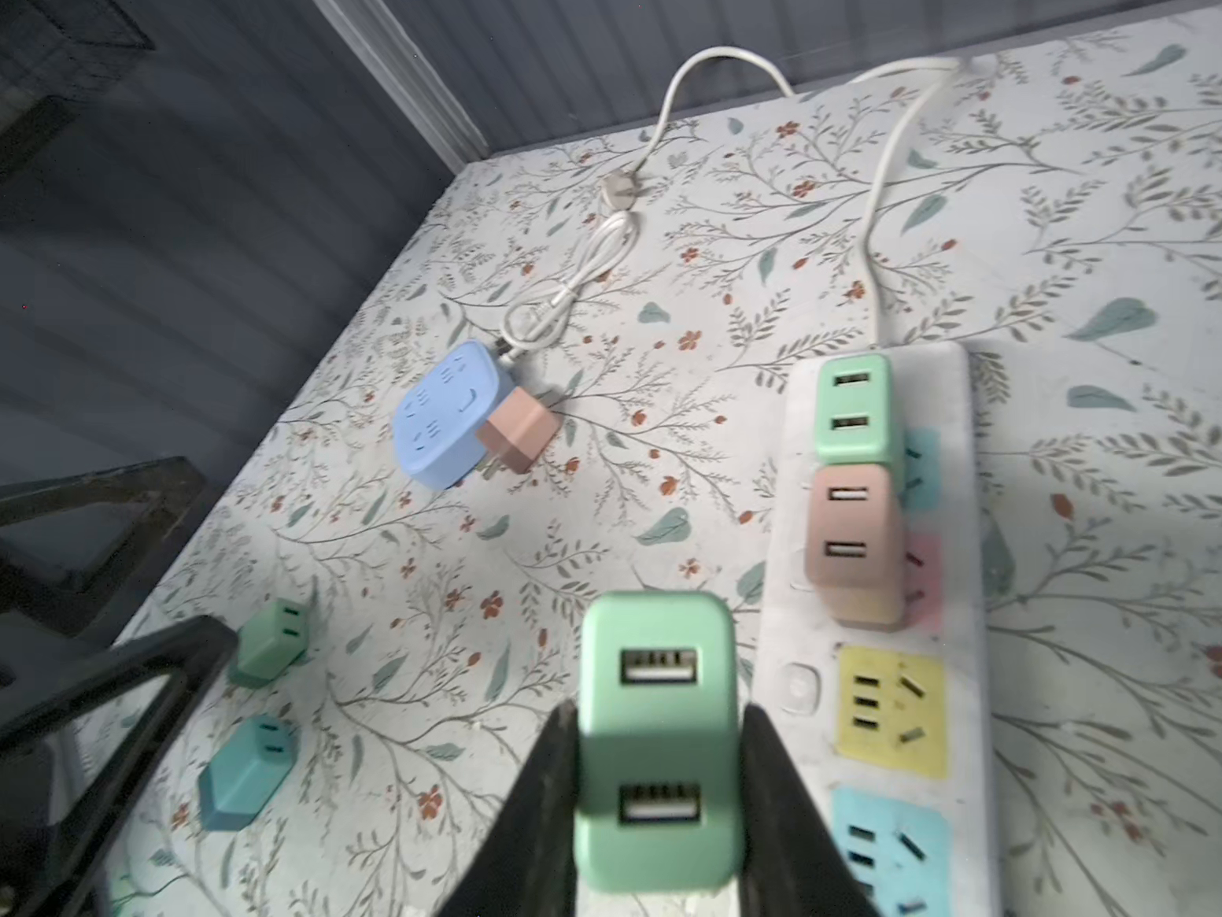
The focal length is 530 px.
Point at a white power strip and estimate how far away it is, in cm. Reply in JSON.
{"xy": [963, 603], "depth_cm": 18.2}
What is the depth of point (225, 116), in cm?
56.2
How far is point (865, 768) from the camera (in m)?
0.17
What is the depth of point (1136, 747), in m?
0.17
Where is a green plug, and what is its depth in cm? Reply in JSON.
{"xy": [652, 626], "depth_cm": 8.8}
